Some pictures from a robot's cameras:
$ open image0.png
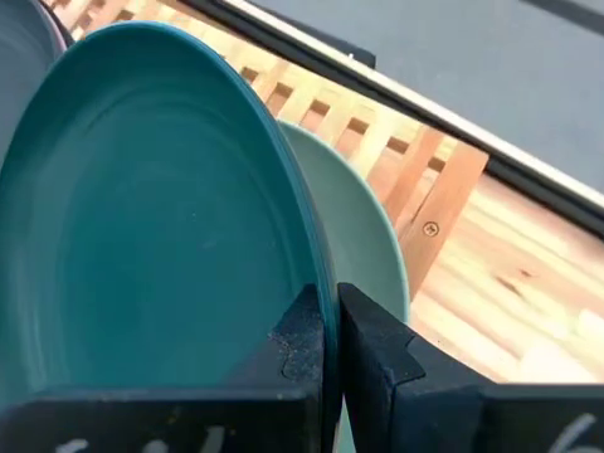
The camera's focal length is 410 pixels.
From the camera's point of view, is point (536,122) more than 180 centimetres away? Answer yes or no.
no
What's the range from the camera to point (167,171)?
~15.4 centimetres
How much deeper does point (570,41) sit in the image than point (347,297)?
~125.2 centimetres
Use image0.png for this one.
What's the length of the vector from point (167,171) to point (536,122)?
~141.7 centimetres
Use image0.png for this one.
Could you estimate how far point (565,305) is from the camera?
~37.0 centimetres
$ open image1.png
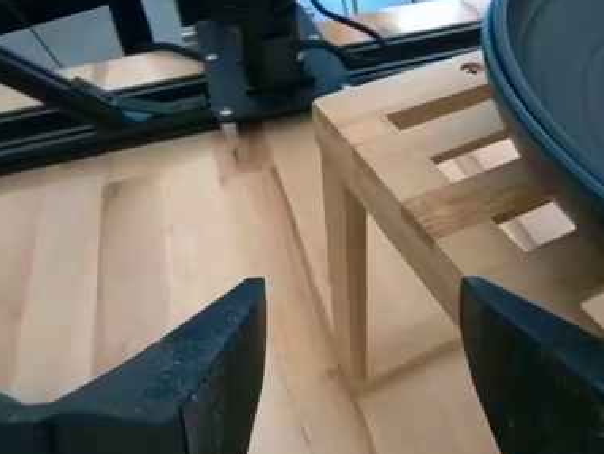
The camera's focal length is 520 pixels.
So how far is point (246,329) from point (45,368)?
~26.5 centimetres
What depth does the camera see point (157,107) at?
~44.3 centimetres
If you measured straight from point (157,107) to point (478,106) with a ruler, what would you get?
~34.0 centimetres
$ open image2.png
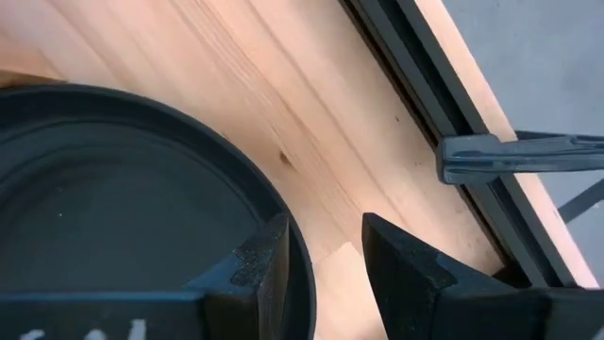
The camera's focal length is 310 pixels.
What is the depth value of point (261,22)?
~13.8 centimetres
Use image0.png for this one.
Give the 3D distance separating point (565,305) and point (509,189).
~11.6 centimetres
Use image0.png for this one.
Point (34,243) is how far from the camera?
~18.6 centimetres
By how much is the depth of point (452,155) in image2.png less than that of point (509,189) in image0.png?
26.7 centimetres
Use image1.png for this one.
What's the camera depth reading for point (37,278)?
~35.2 centimetres
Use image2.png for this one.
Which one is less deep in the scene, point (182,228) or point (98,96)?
point (98,96)
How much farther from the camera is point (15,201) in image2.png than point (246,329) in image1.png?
5.8 centimetres
